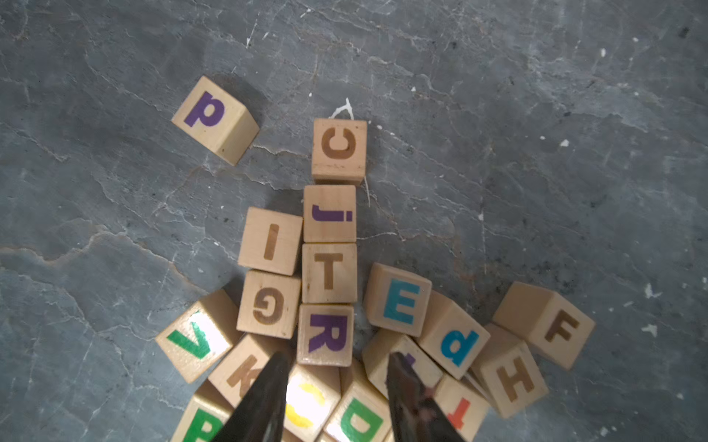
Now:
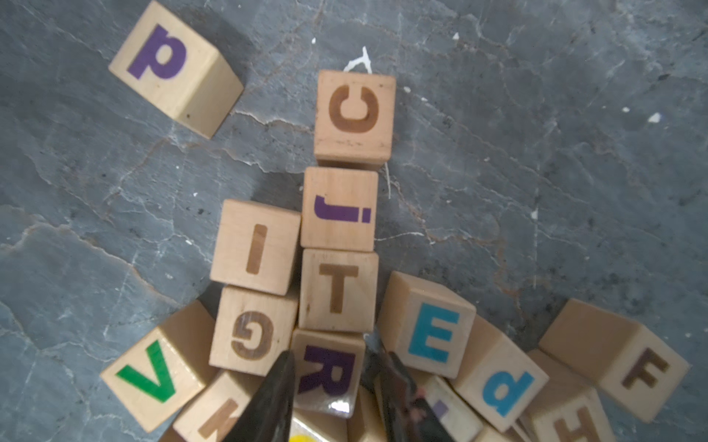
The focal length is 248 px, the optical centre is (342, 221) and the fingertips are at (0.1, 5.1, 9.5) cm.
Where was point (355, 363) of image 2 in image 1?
[347, 323]
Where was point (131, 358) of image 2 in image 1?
[178, 325]
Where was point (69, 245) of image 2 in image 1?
[124, 248]
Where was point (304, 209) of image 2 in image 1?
[305, 214]
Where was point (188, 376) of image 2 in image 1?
[220, 338]
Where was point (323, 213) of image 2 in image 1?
[318, 217]
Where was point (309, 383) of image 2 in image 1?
[316, 343]
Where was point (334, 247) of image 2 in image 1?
[326, 241]
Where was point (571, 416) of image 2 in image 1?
[509, 365]
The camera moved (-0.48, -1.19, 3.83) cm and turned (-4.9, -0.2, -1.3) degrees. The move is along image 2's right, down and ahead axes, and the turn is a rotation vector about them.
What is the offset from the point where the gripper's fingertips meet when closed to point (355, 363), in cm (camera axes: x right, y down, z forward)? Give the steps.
Same point in image 1: (347, 323)
Lens distortion: small
Without the rotation = (347, 323) rotated by (4.9, 0.2, 1.3) degrees = (346, 299)
Shift in y = 299 − 363 = -64 px
Pixels from centre = 299 − 221 = 78 px
Depth = (focal length × move down − pixels from centre × move ahead) / shift = (248 × (-1.19) − 78 × 3.83) / (-64) = (-295.12 − 298.74) / (-64) = -593.86 / (-64) = 9.3 cm
Right of the camera ≈ 0.5 cm
Down from the camera ≈ 5.0 cm
From the fingertips = (right, down, depth) − fingertips = (0.5, 5.0, 9.3) − (0.1, 5.1, 9.5) = (0.4, -0.1, -0.2) cm
Between the fingers? yes
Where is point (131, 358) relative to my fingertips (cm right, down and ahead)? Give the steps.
Same point in image 1: (178, 325)
Lens distortion: small
Without the rotation = (178, 325) rotated by (4.9, 0.2, 1.3) degrees = (182, 297)
Shift in y = 297 − 358 = -61 px
Pixels from centre = 297 − 221 = 76 px
Depth = (focal length × move down − pixels from centre × move ahead) / shift = (248 × (-1.19) − 76 × 3.83) / (-61) = (-295.12 − 291.08) / (-61) = -586.2 / (-61) = 9.6 cm
Right of the camera ≈ -8.2 cm
Down from the camera ≈ 5.0 cm
From the fingertips = (right, down, depth) − fingertips = (-8.2, 5.0, 9.6) − (0.1, 5.1, 9.5) = (-8.3, -0.1, 0.1) cm
Between the fingers? no
